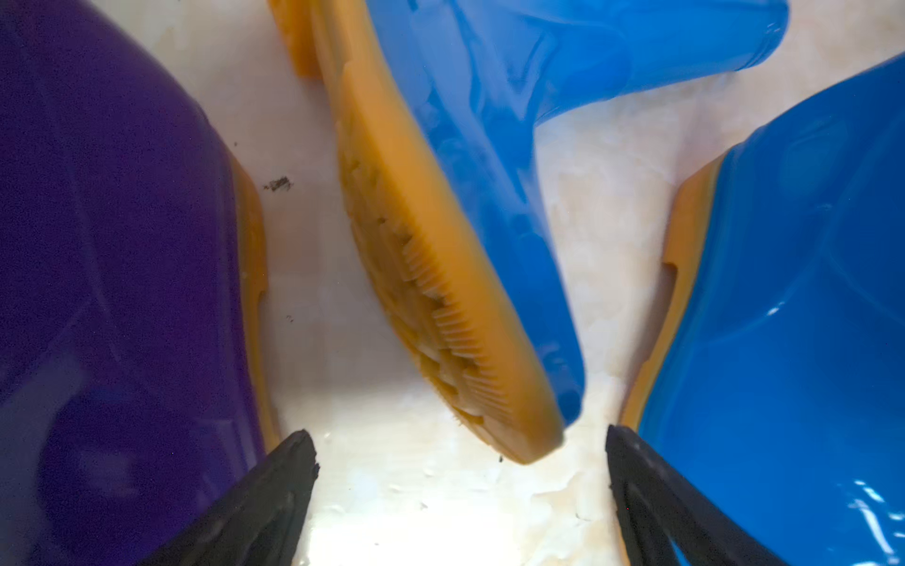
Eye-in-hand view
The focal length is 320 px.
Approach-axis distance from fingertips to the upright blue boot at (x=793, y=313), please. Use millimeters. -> 45 mm more.
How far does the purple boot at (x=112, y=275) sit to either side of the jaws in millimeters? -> My estimate is 79 mm to the left.
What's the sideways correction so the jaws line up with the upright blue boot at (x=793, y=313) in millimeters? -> Roughly 137 mm to the right.
